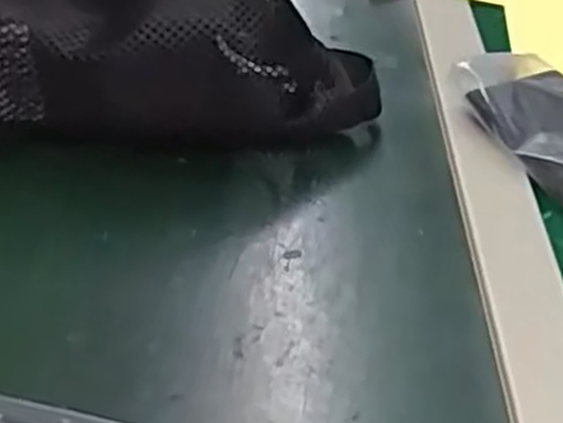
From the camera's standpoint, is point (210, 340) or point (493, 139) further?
point (493, 139)

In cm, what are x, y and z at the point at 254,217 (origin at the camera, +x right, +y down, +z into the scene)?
(-1.3, 0.3, 43.9)

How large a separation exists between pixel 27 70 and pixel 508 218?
0.251 m

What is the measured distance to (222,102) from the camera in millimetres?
451

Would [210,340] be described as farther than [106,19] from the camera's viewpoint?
No

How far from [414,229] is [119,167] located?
153 mm

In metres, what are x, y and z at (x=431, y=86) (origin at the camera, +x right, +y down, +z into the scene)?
(0.089, -0.075, 0.517)

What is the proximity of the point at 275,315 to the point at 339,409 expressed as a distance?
0.053 meters

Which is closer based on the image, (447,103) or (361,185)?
(361,185)

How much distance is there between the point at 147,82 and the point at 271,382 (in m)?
0.168

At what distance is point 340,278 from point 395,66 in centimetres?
18.8

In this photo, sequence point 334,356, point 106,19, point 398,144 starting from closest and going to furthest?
point 334,356 < point 106,19 < point 398,144

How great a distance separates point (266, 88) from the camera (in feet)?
1.445

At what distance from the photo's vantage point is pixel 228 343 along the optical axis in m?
0.376

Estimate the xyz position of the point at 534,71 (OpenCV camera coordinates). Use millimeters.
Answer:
(157, -87, 530)

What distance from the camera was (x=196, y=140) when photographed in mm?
469

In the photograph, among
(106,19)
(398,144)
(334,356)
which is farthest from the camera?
(398,144)

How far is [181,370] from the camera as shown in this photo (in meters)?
0.371

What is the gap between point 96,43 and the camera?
0.433 m

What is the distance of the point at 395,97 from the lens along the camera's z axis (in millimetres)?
507

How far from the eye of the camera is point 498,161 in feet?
1.547

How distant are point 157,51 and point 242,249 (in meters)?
0.104

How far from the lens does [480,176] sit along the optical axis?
18.47 inches
